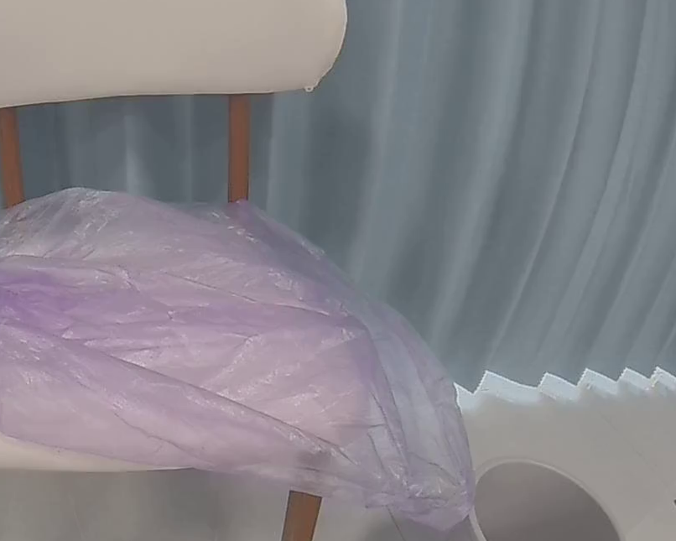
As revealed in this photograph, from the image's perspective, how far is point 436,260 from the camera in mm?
879

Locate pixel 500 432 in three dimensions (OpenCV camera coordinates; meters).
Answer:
(0.393, 0.349, 0.990)

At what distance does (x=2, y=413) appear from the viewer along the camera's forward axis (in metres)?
0.187

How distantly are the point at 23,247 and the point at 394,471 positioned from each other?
332 mm

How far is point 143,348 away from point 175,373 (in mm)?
28

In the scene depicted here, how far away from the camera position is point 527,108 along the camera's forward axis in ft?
2.914

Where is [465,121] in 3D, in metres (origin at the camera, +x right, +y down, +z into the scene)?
(0.238, -0.272, 0.832)

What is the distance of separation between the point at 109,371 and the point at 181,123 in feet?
1.621

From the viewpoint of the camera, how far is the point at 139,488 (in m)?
0.631

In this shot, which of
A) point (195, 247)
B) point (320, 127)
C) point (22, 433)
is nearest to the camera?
point (22, 433)

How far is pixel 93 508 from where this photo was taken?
1.862 ft

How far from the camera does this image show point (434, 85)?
80.0 cm

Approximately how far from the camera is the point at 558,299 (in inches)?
42.29

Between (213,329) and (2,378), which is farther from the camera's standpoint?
(213,329)

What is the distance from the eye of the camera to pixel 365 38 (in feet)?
2.239

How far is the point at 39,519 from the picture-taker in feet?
1.674

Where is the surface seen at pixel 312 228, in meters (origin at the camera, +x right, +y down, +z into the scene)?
(-0.044, -0.074, 0.800)

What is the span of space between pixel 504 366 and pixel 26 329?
3.729ft

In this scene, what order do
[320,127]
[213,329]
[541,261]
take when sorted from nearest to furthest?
1. [213,329]
2. [320,127]
3. [541,261]

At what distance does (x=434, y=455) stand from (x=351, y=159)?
566 mm

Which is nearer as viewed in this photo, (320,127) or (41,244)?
(41,244)

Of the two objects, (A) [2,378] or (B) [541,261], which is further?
(B) [541,261]

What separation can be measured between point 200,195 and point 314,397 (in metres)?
0.496
